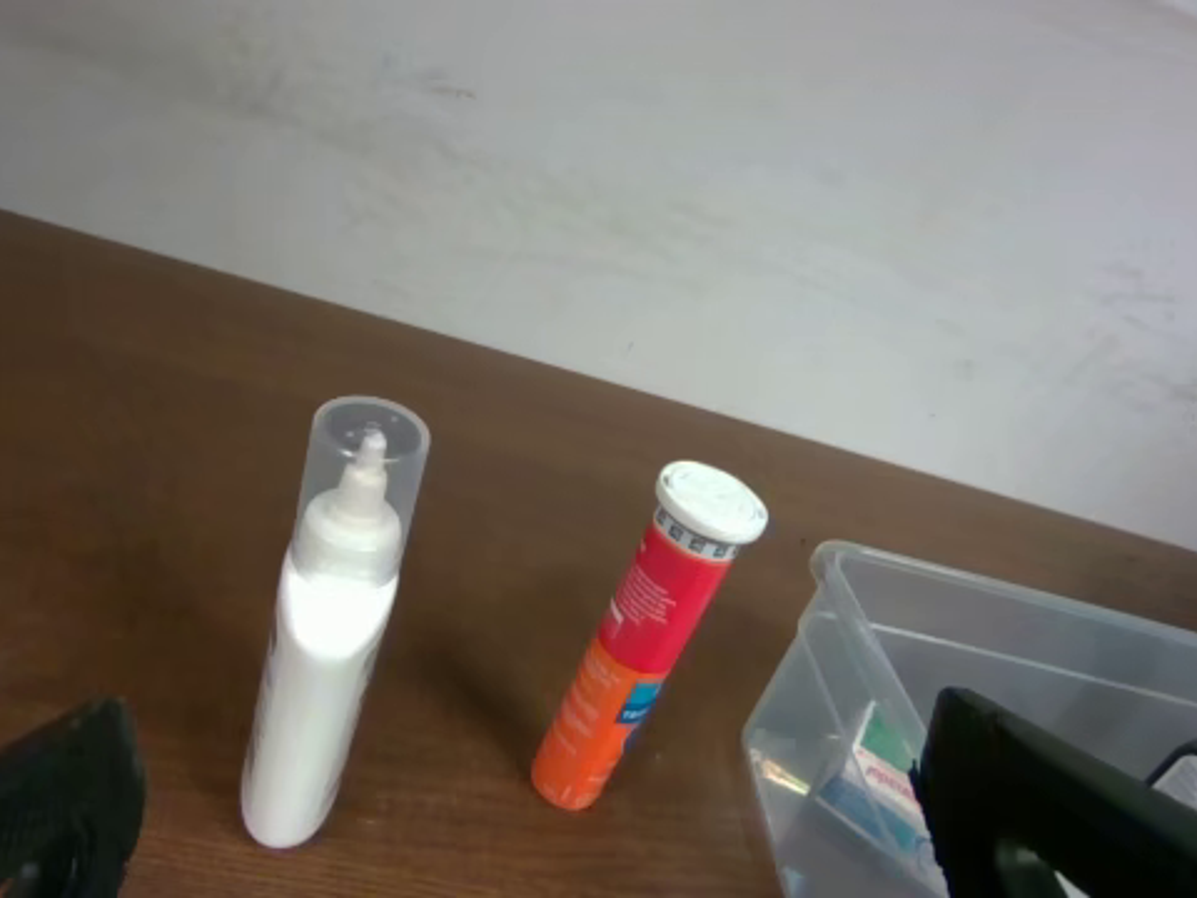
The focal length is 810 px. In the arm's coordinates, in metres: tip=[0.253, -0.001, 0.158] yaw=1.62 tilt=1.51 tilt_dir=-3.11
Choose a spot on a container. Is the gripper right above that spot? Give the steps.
Container: pixel (916, 627)
Spot straight below the gripper: below the picture
Gap right in the picture ≈ 0.192 m
Gap up in the picture ≈ 0.183 m
Picture right, in the arm's axes = (cos(yaw), sin(yaw)) = (cos(1.62), sin(1.62)) = (-0.049, 0.999)
Picture up, in the arm's axes = (-sin(yaw), cos(yaw)) = (-0.999, -0.049)
Move = gap right · picture right + gap up · picture up = 0.192 · (-0.049, 0.999) + 0.183 · (-0.999, -0.049) = (-0.192, 0.183) m
Goal = tip + move = (0.253, -0.001) + (-0.192, 0.183) = (0.061, 0.182) m
Distance to move = √((-0.192)² + 0.183²) = 0.265 m
Lined up (within 0.02 m)? 0.265 ≥ 0.02, so no
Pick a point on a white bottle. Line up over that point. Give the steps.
White bottle: pixel (340, 569)
Spot straight below the gripper: below the picture
Gap right in the picture ≈ -0.030 m
Gap up in the picture ≈ 0.093 m
Picture right, in the arm's axes = (cos(yaw), sin(yaw)) = (cos(1.62), sin(1.62)) = (-0.049, 0.999)
Picture up, in the arm's axes = (-sin(yaw), cos(yaw)) = (-0.999, -0.049)
Move = gap right · picture right + gap up · picture up = -0.030 · (-0.049, 0.999) + 0.093 · (-0.999, -0.049) = (-0.091, -0.035) m
Goal = tip + move = (0.253, -0.001) + (-0.091, -0.035) = (0.162, -0.036) m
Distance to move = √((-0.091)² + (-0.035)²) = 0.097 m
Lined up before the move (within 0.02 m)? 0.097 ≥ 0.02, so no
